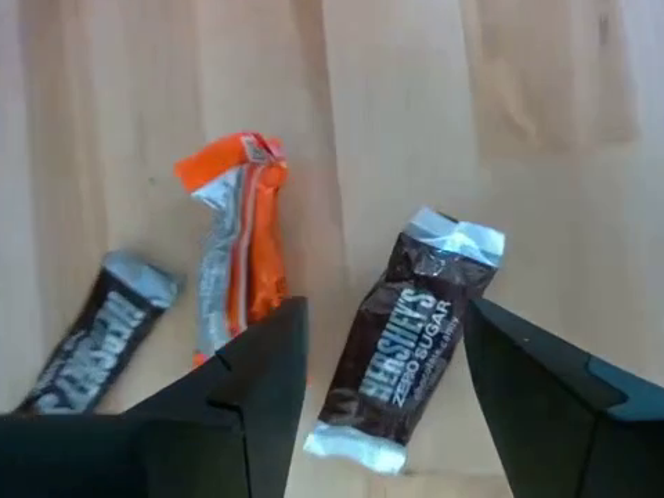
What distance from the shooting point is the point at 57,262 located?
17.6 cm

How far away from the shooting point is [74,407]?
15.8 centimetres

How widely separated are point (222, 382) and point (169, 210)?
0.109 m

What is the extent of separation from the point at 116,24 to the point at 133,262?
9.0 cm

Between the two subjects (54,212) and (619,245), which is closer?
(619,245)

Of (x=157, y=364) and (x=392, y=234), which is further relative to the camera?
(x=157, y=364)

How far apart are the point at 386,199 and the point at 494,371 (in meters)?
0.068

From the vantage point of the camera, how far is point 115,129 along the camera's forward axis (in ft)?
0.558

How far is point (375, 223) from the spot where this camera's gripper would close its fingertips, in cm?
4.1

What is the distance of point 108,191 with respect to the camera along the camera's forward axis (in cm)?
17.0

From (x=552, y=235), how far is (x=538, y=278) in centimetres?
1.3

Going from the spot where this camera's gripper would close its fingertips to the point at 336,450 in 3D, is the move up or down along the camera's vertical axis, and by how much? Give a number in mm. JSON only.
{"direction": "down", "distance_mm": 40}

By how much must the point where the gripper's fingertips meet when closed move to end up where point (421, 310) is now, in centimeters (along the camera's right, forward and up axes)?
(0.8, 1.4, 0.1)

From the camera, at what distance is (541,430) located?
7.1 cm

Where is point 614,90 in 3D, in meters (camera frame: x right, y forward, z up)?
(0.080, 0.121, 0.045)

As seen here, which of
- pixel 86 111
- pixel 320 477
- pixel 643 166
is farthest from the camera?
pixel 86 111

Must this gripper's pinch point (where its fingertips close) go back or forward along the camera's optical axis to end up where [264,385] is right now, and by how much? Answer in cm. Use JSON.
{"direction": "back", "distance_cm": 3.8}

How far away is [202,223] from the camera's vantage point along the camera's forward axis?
0.520 ft

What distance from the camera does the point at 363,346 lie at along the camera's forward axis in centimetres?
12.6

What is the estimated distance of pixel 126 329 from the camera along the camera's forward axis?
155 millimetres

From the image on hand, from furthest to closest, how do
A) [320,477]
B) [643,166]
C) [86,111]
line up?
[86,111]
[320,477]
[643,166]

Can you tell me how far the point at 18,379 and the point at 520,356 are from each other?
190 mm

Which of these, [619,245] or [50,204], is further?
[50,204]

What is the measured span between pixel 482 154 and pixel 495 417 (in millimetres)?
77

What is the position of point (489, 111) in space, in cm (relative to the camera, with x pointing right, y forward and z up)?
(4.7, 13.1, 4.1)

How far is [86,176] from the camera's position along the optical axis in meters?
0.173

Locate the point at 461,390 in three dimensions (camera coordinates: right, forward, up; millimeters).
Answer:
(39, 133, -42)
